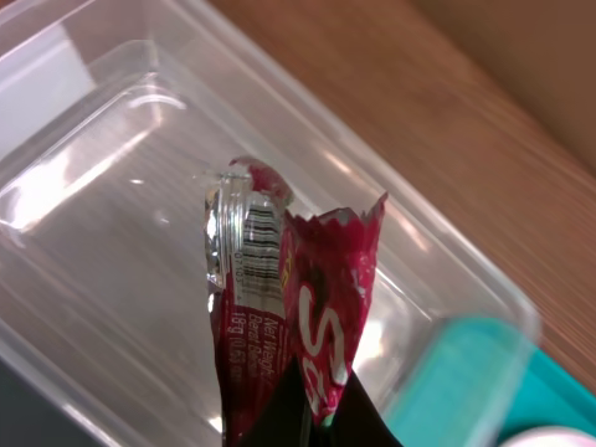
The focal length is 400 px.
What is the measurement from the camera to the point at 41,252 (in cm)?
27.5

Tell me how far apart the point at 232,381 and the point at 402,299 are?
22.1 centimetres

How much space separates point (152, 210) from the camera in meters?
0.293

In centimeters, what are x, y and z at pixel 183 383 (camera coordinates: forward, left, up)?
(27.2, 7.6, -10.6)

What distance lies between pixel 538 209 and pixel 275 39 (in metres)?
0.284

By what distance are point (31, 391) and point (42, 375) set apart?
12 mm

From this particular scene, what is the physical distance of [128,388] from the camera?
266 mm

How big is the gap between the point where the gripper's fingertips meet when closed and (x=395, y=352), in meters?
0.224

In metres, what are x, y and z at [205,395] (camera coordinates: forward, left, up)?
(0.272, 0.062, -0.115)

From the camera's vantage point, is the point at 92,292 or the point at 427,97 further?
the point at 427,97

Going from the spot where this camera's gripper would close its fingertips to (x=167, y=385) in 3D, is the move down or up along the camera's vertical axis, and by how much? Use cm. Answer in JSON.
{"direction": "down", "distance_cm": 7.3}

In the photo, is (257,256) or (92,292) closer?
(257,256)

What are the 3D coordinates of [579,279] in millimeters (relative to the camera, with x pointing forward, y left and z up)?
(357, -261, -52)

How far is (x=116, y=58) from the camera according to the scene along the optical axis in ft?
0.895

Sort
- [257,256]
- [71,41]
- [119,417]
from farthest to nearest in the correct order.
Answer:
1. [119,417]
2. [71,41]
3. [257,256]

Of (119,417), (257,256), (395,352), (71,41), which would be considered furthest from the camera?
(395,352)

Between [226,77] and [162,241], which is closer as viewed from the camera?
[226,77]

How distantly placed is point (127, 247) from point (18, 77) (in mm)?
118

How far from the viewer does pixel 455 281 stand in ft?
0.791

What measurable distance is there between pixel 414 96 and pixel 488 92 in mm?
82

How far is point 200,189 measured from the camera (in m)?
0.303

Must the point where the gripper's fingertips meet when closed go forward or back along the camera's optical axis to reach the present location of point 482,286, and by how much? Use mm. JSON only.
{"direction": "forward", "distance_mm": 126}

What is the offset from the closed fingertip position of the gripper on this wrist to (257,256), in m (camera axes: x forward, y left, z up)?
(0.010, 0.015, 0.025)

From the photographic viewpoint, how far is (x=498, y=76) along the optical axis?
1.222ft

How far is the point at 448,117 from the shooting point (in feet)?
1.197

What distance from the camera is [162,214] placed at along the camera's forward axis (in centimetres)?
29.4

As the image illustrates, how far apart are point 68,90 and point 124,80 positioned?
0.043 meters
